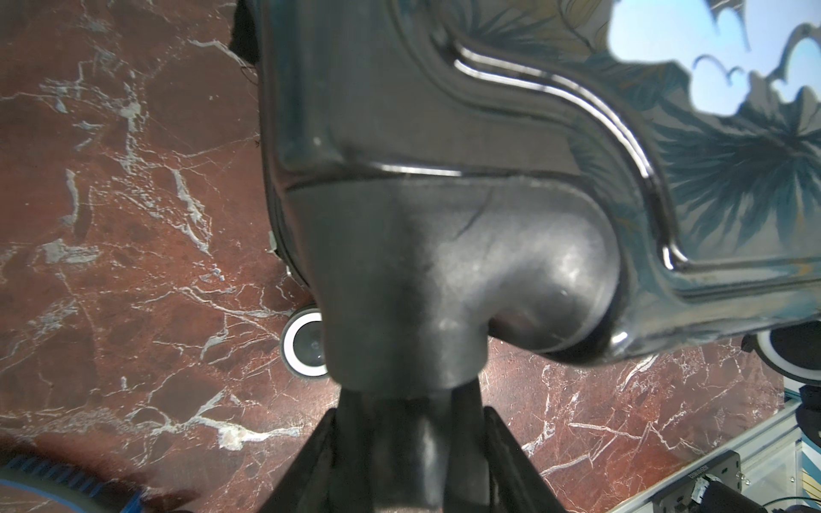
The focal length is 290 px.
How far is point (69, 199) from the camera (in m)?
0.212
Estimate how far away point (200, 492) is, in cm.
24.5
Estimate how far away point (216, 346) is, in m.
0.245
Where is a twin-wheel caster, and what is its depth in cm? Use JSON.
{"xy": [300, 340], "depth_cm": 24.6}
